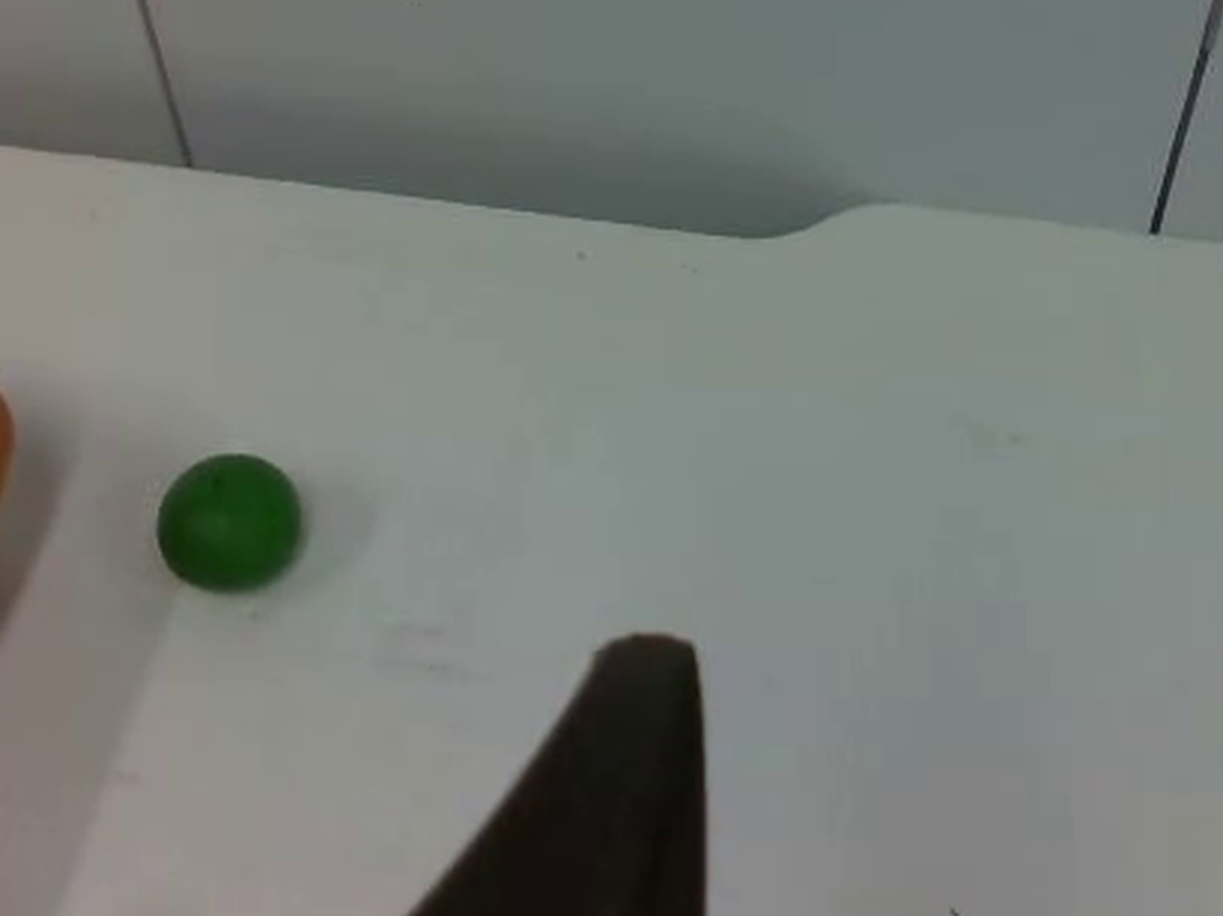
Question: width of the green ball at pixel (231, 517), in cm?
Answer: 4.4 cm

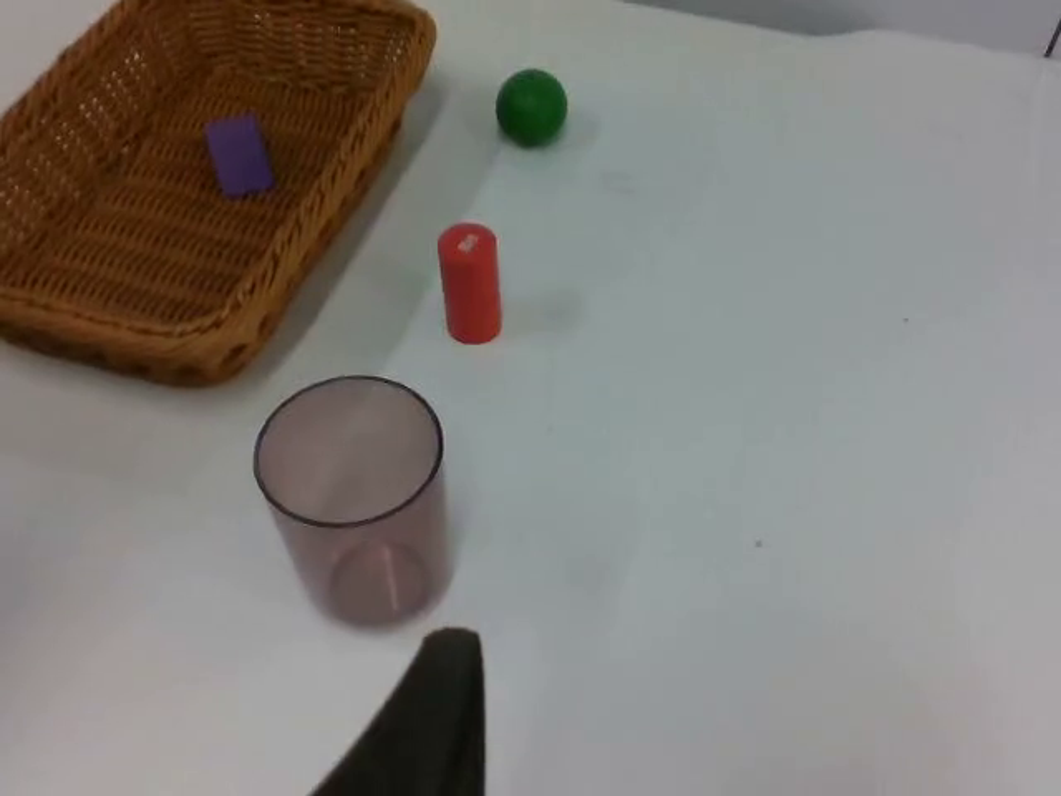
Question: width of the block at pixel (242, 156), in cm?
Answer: 3.2 cm

